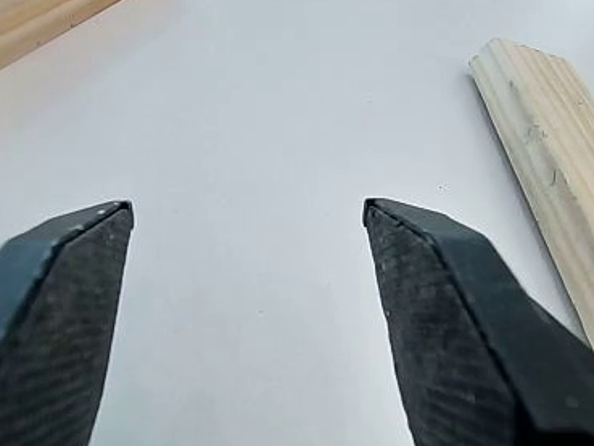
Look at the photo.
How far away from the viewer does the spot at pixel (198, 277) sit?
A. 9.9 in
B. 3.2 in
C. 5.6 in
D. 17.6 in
C.

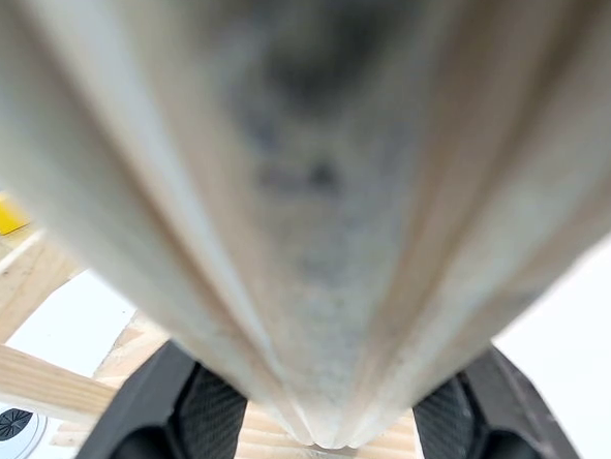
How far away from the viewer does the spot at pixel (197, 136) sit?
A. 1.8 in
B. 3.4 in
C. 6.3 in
A.

